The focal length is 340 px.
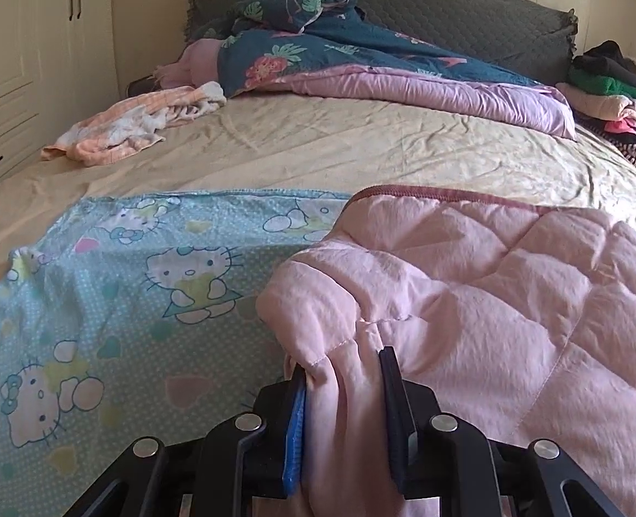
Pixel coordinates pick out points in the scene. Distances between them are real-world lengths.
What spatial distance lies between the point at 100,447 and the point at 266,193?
343 mm

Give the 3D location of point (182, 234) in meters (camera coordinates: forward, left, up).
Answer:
(0.369, 0.156, 0.029)

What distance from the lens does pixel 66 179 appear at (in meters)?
0.555

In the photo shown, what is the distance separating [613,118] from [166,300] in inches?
67.57

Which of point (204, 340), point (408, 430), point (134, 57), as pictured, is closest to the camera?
point (408, 430)

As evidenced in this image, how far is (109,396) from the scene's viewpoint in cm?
20.8

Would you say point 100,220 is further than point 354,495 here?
Yes

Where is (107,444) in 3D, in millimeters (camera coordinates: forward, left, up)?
(177, 151, -126)

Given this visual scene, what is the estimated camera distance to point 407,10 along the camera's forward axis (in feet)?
4.404

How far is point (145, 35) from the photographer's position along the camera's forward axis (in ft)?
5.676

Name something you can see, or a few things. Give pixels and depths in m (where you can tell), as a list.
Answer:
- beige bedsheet (344, 147): 0.595 m
- pink quilted garment (536, 322)
- blue cartoon-cat sheet (87, 335): 0.252 m
- striped cloth (136, 123): 0.699 m

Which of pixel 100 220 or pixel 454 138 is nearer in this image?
pixel 100 220

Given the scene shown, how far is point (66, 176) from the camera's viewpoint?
571 millimetres

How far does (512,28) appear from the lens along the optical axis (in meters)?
1.256

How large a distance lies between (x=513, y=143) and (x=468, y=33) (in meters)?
1.104

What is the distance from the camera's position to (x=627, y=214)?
47.8 centimetres

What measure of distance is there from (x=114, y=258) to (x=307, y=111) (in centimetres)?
64.9

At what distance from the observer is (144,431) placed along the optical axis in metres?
0.189
